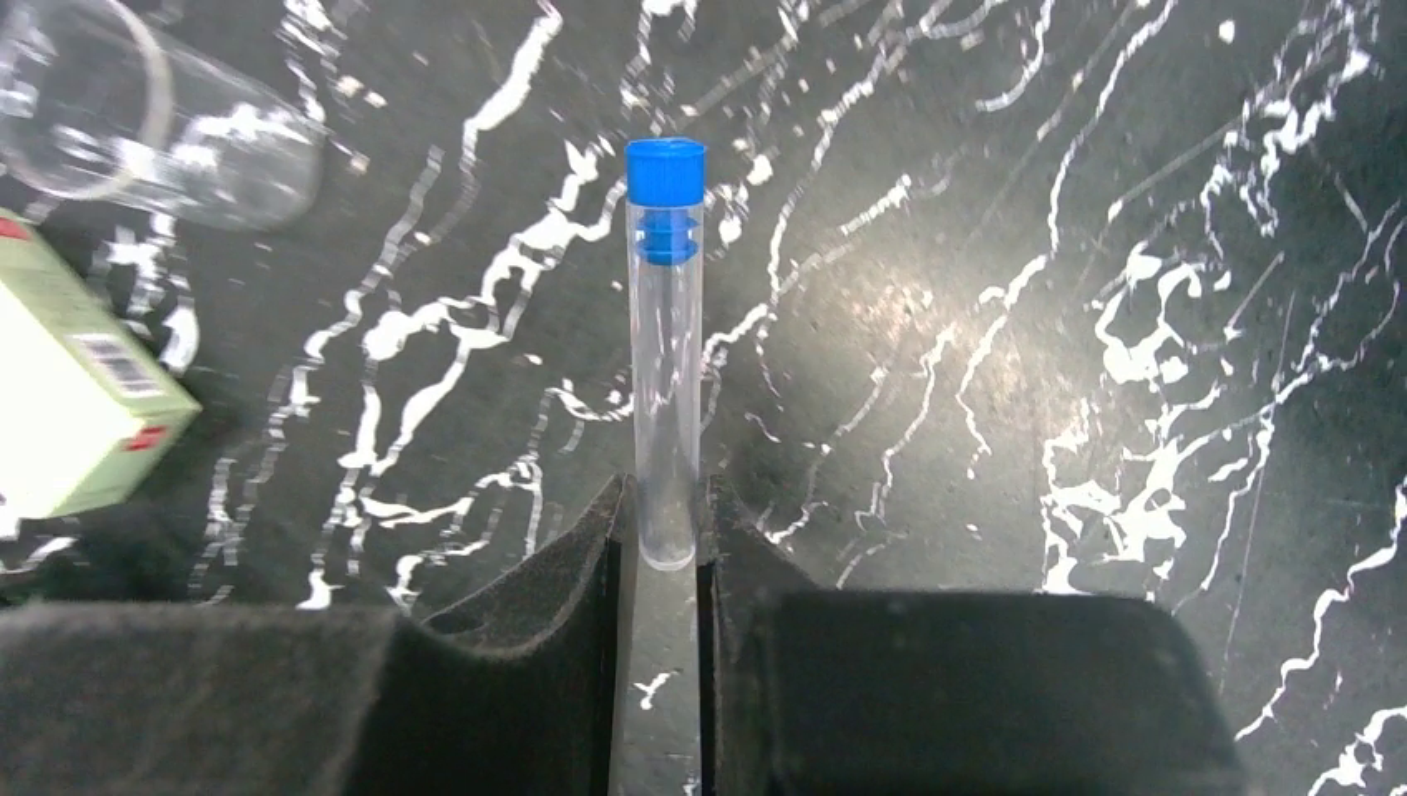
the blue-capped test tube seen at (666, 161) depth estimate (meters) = 0.112
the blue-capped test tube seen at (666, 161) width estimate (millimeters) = 13
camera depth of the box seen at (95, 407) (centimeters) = 24.9
